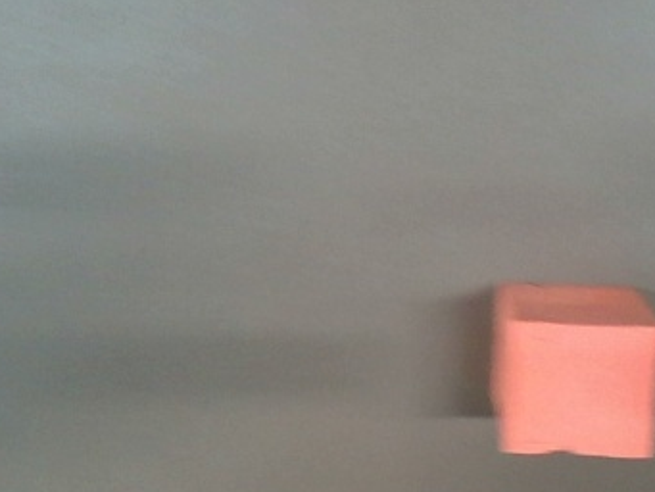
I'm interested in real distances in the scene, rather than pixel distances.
Question: The spot at (642, 202) from the spot at (131, 358), distance? A rough figure will do.
Answer: Around 26 cm, point to point.

Question: The spot at (110, 387) from the spot at (177, 364), distance? A rough figure will do.
Answer: Around 4 cm, point to point.

Question: The spot at (35, 354) from the spot at (319, 118), distance? A rough figure will do.
Answer: Around 19 cm, point to point.

Question: How far away does the spot at (179, 125) sit from the point where this was shot? A rough figure will do.
Answer: About 35 cm from the camera.

